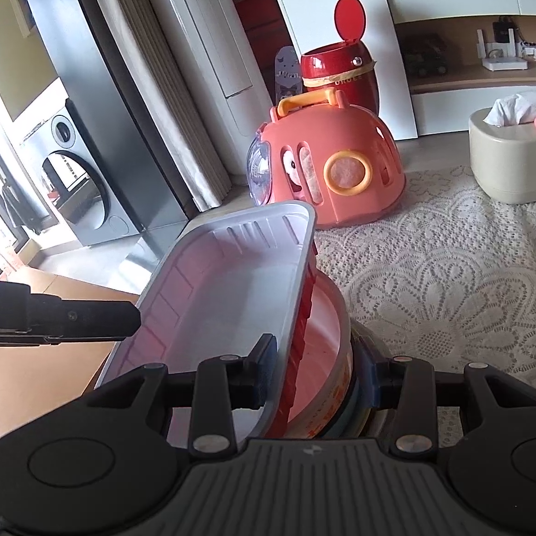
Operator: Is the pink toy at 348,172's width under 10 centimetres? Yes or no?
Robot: No
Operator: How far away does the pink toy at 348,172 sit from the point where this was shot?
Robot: 40.7 centimetres from the camera.
